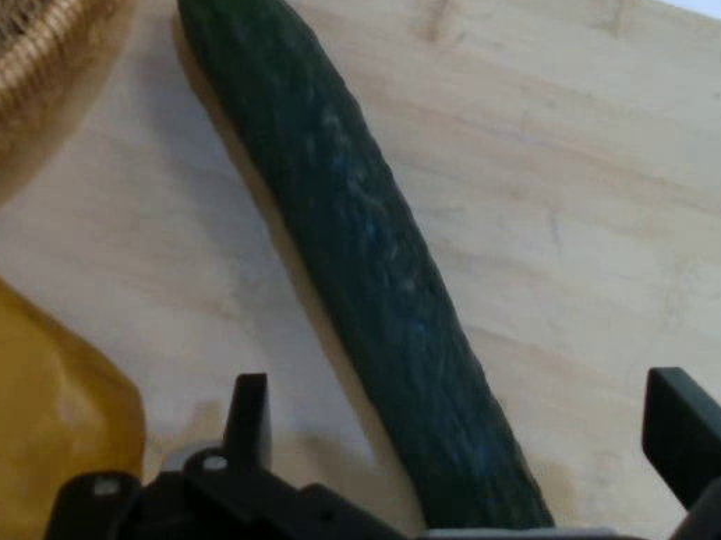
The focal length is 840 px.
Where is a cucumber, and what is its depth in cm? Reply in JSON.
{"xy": [287, 102], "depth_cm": 26.0}
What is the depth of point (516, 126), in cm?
30.1
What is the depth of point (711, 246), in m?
0.290
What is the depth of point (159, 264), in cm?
28.4
